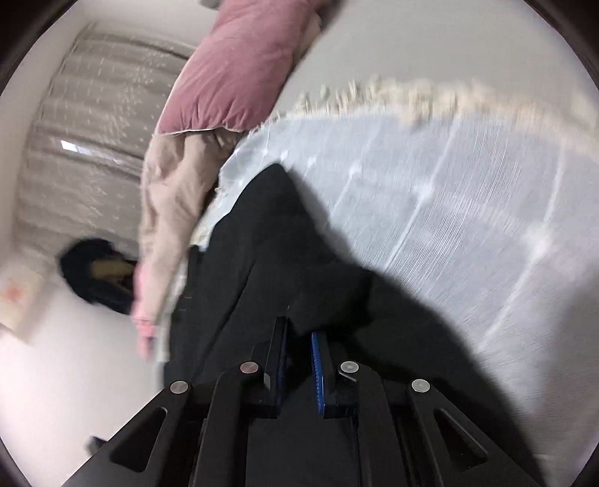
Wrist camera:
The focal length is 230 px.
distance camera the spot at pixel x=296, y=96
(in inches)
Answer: About 12.3 in
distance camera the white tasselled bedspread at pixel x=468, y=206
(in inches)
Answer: About 3.5 in
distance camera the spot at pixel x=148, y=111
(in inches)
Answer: About 50.8 in
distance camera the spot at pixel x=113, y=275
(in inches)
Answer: About 59.0 in
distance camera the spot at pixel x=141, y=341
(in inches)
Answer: About 35.4 in
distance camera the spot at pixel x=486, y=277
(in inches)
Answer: About 3.0 in
